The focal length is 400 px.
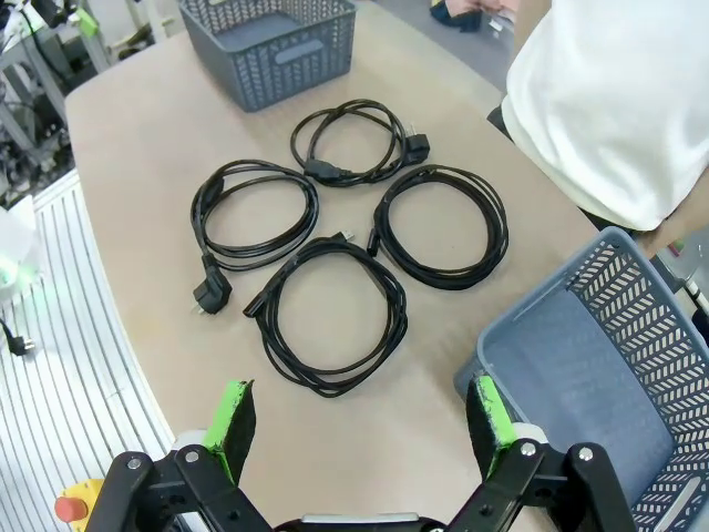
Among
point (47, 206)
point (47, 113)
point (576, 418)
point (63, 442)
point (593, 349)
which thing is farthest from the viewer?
point (47, 113)

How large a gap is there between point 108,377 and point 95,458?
0.134 metres

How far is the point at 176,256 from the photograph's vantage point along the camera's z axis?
1.556ft

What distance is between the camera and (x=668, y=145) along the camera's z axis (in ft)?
1.227

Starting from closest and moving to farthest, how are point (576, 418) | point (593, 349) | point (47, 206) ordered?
point (576, 418) < point (593, 349) < point (47, 206)

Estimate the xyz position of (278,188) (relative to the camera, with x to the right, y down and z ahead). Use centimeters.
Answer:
(-10.1, -11.3, 51.8)

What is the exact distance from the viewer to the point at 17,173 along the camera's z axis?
1498 mm

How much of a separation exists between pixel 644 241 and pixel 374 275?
43.1 centimetres

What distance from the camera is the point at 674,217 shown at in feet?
1.463

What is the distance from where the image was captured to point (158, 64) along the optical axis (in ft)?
2.153

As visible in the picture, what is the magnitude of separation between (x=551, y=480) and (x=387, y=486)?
32.4 centimetres

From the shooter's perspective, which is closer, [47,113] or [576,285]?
[576,285]

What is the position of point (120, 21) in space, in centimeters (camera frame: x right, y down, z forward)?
(-158.2, -170.2, 198.5)

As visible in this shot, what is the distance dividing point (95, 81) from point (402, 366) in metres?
0.810

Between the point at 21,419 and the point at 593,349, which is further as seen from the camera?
the point at 21,419

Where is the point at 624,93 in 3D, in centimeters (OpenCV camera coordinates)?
(33.3, -22.4, 38.2)

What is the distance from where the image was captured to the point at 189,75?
2.077 ft

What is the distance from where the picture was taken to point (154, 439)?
49.8 cm

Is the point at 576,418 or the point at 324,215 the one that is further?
the point at 324,215

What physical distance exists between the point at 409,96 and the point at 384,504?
0.576m

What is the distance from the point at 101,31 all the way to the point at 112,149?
2.368 m

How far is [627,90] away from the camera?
1.235 ft

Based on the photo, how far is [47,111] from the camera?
1537mm
